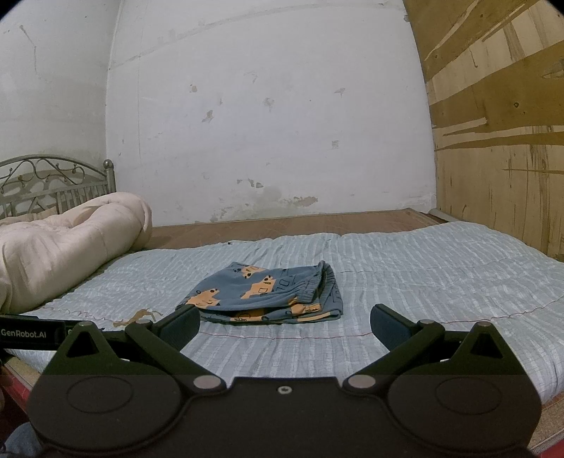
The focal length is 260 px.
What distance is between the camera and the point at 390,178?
4.635ft

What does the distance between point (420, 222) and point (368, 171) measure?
0.527 meters

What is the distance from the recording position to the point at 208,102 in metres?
1.474

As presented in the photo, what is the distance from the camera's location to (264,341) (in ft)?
0.949

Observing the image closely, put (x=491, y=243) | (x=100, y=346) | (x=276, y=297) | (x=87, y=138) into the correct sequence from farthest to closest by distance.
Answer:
1. (x=87, y=138)
2. (x=491, y=243)
3. (x=276, y=297)
4. (x=100, y=346)

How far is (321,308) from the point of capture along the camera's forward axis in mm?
335

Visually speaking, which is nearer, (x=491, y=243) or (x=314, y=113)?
(x=491, y=243)

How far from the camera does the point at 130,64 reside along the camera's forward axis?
1.472 m

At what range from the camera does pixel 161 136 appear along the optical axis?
1584 mm

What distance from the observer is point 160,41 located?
1393 mm

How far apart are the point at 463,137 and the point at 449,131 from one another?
157mm

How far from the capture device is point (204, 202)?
1647mm

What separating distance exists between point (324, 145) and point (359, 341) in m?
1.354

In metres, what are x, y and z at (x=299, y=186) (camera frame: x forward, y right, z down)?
(1.521, 0.075, -0.325)

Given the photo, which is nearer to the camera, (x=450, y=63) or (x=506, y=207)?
(x=506, y=207)

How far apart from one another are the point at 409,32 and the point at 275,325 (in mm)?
1831

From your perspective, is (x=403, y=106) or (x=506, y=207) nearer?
(x=506, y=207)

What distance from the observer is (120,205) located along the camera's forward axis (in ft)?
2.972

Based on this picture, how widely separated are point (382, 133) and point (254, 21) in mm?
1140

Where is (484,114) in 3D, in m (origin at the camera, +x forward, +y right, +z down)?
(0.707, 0.762, -0.490)

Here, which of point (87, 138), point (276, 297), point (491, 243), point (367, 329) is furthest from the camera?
point (87, 138)

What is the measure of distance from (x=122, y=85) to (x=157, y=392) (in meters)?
2.344

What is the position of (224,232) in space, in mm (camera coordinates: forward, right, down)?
(1280, -309, -48)
